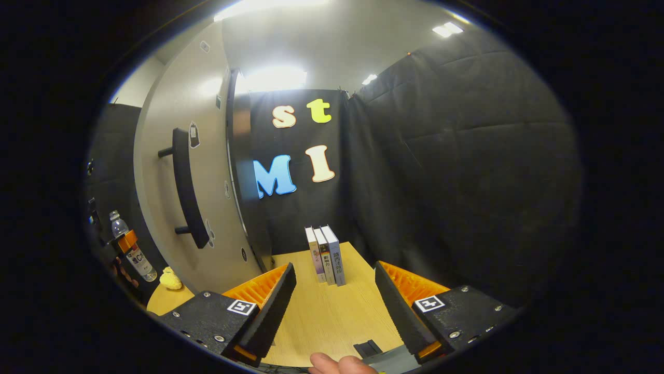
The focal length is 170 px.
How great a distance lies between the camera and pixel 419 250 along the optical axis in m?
0.741

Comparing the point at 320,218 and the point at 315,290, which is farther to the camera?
the point at 320,218

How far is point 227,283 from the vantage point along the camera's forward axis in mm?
203

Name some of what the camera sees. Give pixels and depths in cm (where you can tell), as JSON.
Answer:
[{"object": "table", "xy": [332, 317]}, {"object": "bottle", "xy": [135, 256]}, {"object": "door", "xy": [207, 171], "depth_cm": 25.1}]

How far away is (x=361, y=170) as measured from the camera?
42.44 inches

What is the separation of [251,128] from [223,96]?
778 mm

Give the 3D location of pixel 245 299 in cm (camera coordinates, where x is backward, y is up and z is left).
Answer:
(-7.4, -8.0, 5.7)

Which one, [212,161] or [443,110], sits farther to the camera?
[443,110]

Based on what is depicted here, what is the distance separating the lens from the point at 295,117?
1134mm

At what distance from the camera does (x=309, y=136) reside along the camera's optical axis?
1.147 metres

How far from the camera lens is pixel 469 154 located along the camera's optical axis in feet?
1.469

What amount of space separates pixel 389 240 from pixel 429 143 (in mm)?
645

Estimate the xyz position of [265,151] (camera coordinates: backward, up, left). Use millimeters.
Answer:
(-1032, 301, 458)

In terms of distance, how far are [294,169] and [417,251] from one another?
951 mm

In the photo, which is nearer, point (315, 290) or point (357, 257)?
point (315, 290)

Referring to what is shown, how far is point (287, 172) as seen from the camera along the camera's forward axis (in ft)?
3.497

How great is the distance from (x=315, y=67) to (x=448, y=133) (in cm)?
254.2

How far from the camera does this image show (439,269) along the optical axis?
622mm
